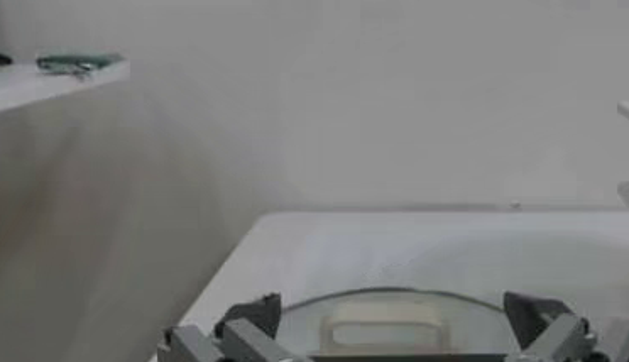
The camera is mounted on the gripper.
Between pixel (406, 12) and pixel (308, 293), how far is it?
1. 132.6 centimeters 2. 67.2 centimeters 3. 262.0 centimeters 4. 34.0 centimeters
4

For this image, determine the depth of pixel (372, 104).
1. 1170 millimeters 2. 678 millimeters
2

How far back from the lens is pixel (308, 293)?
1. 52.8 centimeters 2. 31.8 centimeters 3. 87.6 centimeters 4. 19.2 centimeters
1

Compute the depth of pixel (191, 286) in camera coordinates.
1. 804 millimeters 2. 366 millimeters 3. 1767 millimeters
1

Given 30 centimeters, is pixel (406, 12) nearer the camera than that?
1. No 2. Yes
1

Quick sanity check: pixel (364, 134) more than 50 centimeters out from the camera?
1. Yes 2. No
1

